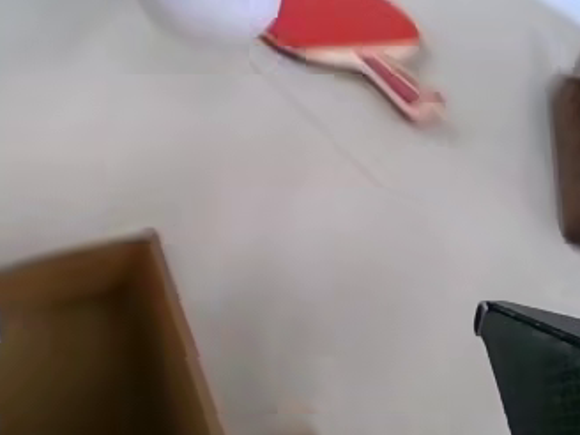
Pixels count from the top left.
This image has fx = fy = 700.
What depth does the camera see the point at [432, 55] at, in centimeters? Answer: Its depth is about 62.3 cm.
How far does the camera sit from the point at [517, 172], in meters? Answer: It's about 0.511 m away.
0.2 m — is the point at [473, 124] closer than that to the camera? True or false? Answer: False
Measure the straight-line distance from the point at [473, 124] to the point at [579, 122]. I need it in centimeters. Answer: About 7.6 cm.
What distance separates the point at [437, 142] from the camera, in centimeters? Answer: Its depth is about 51.8 cm.
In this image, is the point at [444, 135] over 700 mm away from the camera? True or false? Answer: False
